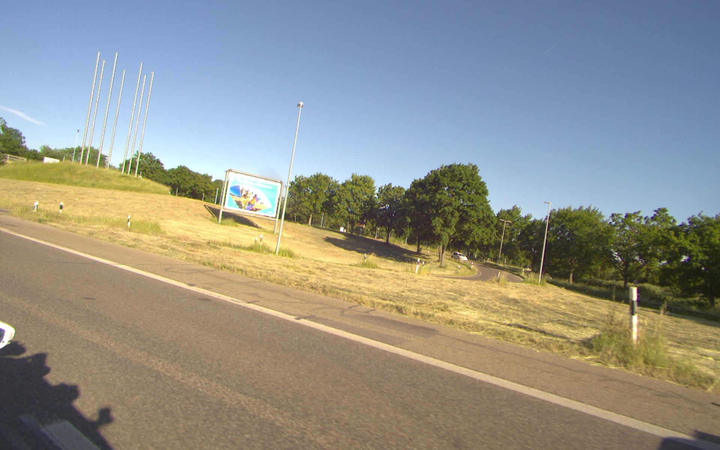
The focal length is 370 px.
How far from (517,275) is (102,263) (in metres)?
53.6

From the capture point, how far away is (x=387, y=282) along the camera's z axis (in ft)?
61.6

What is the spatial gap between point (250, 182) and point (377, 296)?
49534mm

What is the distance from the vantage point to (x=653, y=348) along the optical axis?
20.2 feet

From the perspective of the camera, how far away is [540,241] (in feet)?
235

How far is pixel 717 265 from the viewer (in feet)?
131

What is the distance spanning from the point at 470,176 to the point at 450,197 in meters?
7.38

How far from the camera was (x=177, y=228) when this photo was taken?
136 ft

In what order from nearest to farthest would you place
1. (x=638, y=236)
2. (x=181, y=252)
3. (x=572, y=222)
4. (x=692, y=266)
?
(x=181, y=252) < (x=692, y=266) < (x=638, y=236) < (x=572, y=222)

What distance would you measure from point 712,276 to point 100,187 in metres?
78.6

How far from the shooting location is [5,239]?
11.0 m

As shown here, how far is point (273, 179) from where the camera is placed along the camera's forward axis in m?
56.8

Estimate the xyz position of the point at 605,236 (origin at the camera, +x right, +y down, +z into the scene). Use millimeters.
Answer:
(33257, 107, 50595)

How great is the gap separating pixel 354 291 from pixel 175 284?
4.38 meters

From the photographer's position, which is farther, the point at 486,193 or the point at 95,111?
the point at 95,111

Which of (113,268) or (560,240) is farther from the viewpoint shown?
(560,240)

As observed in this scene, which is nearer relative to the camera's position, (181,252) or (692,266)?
(181,252)

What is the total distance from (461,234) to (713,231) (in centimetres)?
2678

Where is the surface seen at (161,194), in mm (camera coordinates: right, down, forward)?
(-34610, -6845, 63861)

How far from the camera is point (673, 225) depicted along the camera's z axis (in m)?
50.3

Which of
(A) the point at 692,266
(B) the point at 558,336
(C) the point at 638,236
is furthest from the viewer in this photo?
(C) the point at 638,236

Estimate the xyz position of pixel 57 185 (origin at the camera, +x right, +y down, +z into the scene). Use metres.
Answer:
(-39.72, -6.18, 48.27)

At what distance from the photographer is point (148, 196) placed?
55722 millimetres
